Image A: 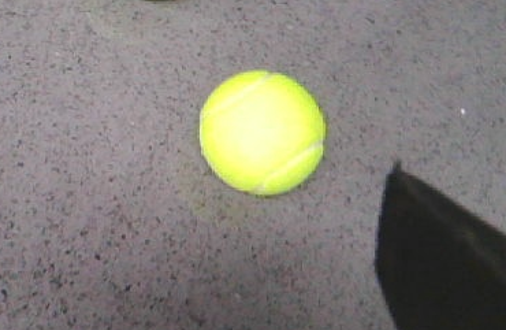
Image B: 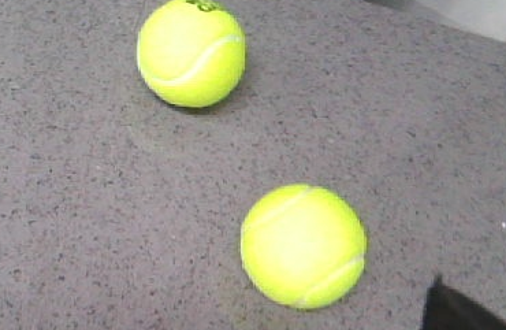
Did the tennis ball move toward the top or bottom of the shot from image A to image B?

bottom

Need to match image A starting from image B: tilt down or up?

down

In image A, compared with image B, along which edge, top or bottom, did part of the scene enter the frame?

bottom

